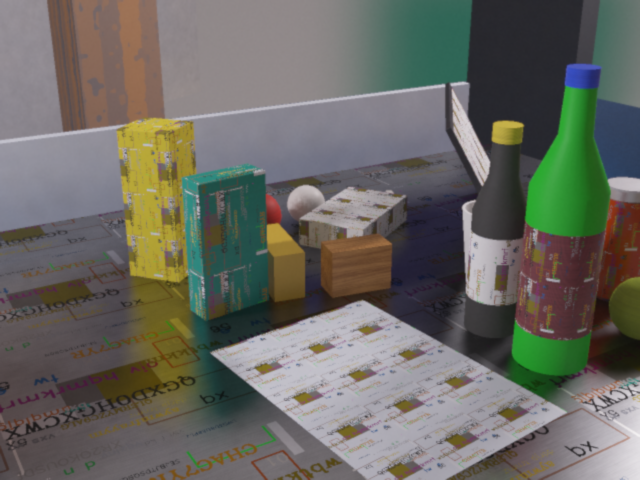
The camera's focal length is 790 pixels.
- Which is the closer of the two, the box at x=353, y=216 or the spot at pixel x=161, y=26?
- the box at x=353, y=216
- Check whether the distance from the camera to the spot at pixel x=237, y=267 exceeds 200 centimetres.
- no
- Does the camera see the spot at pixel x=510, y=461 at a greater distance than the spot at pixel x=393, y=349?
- no
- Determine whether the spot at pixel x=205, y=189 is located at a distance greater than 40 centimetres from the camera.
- yes
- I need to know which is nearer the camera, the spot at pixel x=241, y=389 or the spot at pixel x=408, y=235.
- the spot at pixel x=241, y=389
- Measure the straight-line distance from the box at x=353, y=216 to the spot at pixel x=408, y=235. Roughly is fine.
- roughly 10 centimetres
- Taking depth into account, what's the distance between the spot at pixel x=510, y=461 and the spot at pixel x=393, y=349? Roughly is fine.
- roughly 21 centimetres
